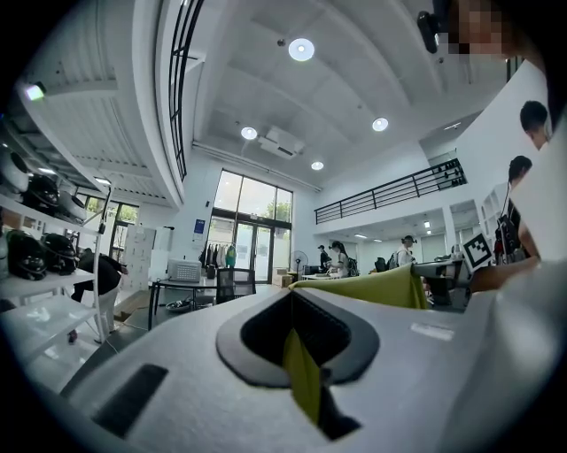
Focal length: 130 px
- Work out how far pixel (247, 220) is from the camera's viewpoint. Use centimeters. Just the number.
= 496.4
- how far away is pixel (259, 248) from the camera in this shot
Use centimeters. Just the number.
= 507.7
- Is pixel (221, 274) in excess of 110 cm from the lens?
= yes
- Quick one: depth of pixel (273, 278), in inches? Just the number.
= 195.7
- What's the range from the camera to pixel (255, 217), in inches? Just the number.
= 203.8
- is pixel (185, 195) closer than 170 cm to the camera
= no
